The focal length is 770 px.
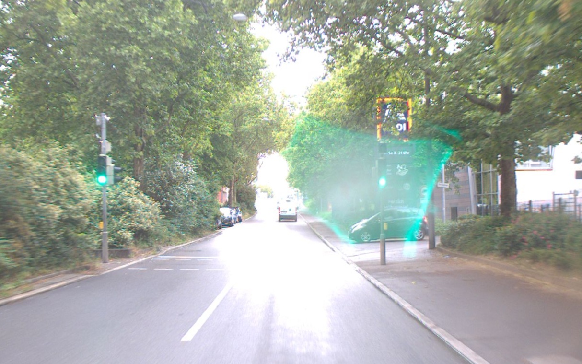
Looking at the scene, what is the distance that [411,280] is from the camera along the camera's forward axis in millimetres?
17358

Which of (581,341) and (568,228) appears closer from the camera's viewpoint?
(581,341)

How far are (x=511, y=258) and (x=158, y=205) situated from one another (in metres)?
13.9

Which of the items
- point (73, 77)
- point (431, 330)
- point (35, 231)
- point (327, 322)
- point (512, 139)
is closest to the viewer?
point (431, 330)

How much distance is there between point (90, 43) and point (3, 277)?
14.3 metres

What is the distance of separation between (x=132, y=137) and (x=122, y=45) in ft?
11.6

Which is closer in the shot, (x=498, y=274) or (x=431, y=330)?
(x=431, y=330)

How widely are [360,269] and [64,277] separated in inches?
328

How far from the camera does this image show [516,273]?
17.6 meters

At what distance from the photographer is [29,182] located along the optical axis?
16.4m

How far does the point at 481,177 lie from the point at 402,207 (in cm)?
1086

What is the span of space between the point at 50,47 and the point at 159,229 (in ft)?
39.8

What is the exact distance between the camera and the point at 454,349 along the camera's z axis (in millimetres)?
8869

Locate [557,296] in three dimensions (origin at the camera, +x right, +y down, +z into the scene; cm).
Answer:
(463, 189, 1330)

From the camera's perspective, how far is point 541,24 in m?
10.2

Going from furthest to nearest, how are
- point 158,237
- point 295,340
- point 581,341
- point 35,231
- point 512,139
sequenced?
point 158,237 → point 512,139 → point 35,231 → point 295,340 → point 581,341

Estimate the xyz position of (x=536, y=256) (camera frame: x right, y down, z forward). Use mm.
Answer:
(5850, 1682, 18269)

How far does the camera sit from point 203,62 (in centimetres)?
3537

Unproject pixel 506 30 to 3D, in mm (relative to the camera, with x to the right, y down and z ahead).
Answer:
(3873, -2588, 13939)

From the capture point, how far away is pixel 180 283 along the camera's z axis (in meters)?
16.7

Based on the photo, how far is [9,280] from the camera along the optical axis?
14.2 m

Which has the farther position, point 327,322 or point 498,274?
point 498,274

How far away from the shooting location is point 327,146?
51.1 m
